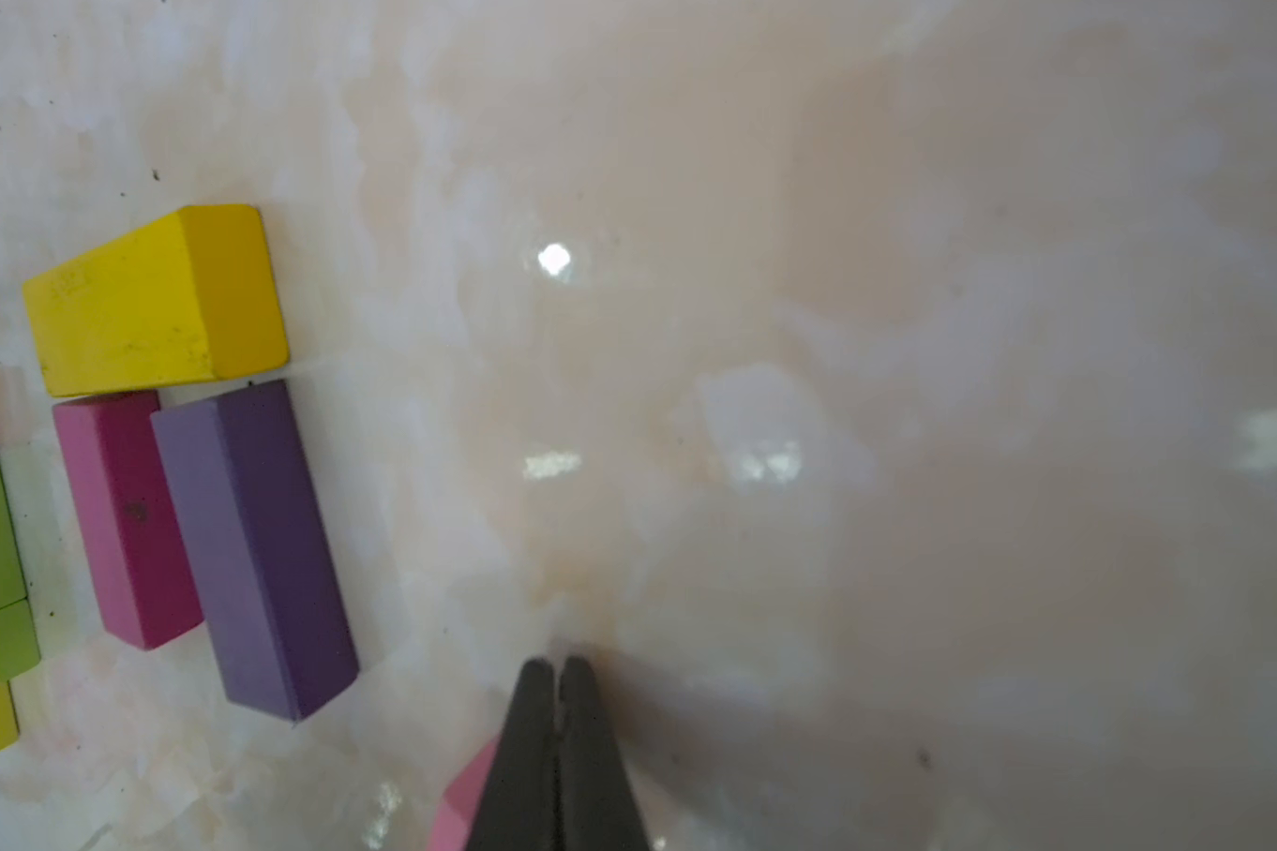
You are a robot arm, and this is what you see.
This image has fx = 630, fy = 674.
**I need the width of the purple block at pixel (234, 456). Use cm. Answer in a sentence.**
The width of the purple block at pixel (234, 456) is 2.9 centimetres.

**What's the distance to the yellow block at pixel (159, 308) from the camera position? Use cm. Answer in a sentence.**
The yellow block at pixel (159, 308) appears at a camera distance of 12.1 centimetres.

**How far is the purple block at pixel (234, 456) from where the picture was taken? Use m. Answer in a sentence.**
The purple block at pixel (234, 456) has a depth from the camera of 0.118 metres.

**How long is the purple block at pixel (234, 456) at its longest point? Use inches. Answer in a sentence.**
The estimate for the length of the purple block at pixel (234, 456) is 2.3 inches.

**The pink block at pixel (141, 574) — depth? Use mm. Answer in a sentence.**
Relative to the camera, the pink block at pixel (141, 574) sits at a depth of 158 millimetres.

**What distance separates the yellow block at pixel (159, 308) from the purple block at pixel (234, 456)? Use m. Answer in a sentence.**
Measured point to point, the yellow block at pixel (159, 308) and the purple block at pixel (234, 456) are 0.031 metres apart.

